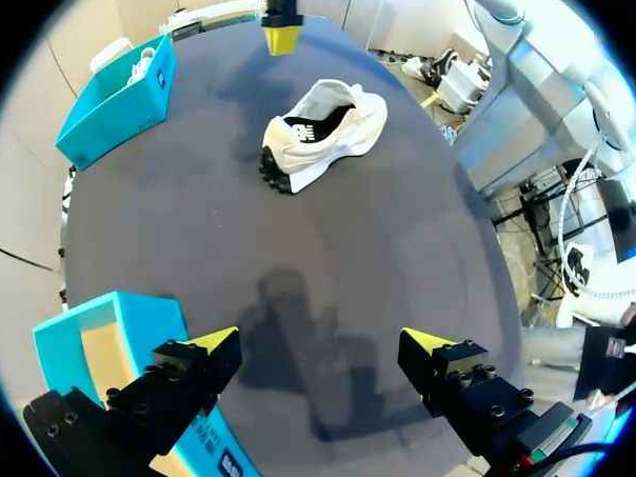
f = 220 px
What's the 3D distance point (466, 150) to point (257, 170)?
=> 75.5 centimetres
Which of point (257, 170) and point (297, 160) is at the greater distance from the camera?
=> Point (257, 170)
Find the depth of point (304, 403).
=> 26.0 centimetres
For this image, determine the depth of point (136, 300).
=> 17.9 centimetres
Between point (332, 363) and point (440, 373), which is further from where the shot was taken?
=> Point (332, 363)
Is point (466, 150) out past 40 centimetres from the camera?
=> Yes
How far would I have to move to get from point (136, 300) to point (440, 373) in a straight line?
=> 27.5 centimetres
